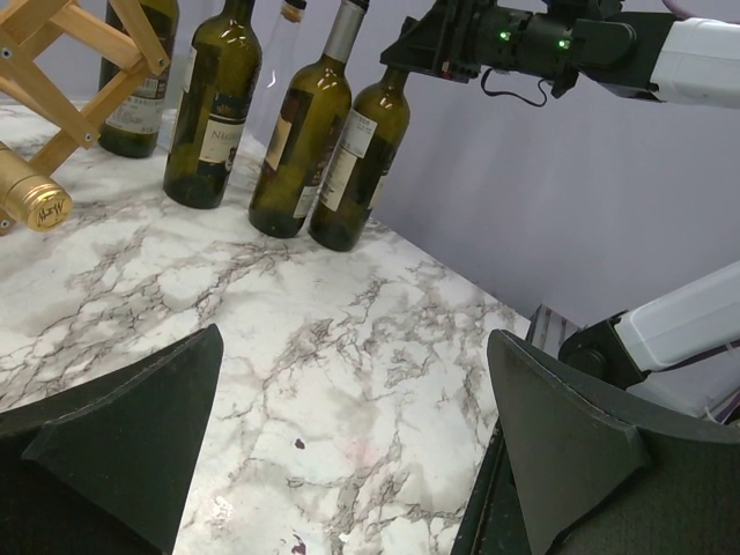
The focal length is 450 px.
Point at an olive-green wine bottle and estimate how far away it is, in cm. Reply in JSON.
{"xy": [317, 103], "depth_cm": 50.4}
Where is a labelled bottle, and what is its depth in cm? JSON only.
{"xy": [279, 60], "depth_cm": 58.3}
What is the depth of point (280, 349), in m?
0.431
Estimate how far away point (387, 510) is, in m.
0.345
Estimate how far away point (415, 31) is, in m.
0.492
